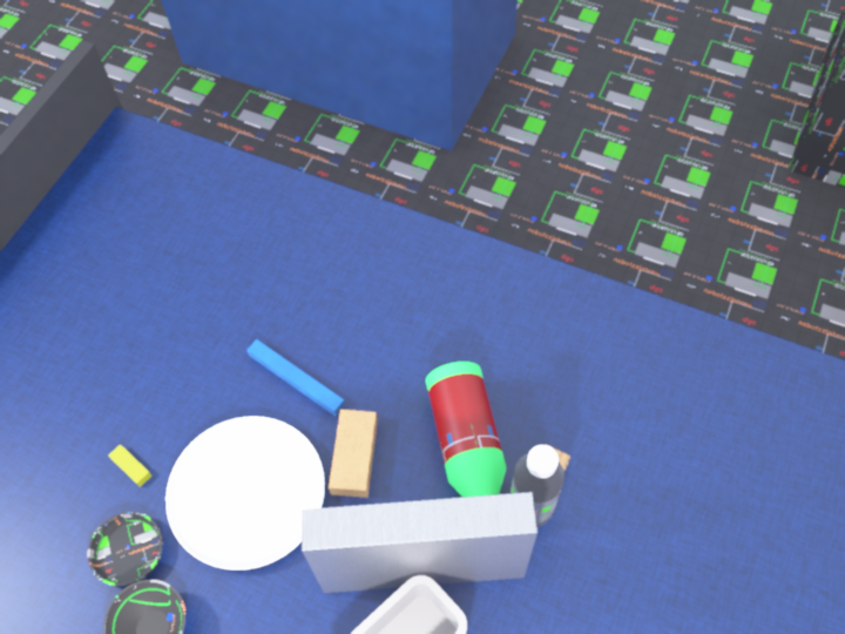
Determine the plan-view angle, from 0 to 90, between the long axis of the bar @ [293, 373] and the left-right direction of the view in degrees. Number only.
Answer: 37
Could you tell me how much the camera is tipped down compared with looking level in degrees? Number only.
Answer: 60
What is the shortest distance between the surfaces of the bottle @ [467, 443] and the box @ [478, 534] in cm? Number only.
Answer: 1.4
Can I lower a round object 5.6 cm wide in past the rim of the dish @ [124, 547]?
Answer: yes
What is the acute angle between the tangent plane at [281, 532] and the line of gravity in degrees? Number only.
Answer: 90
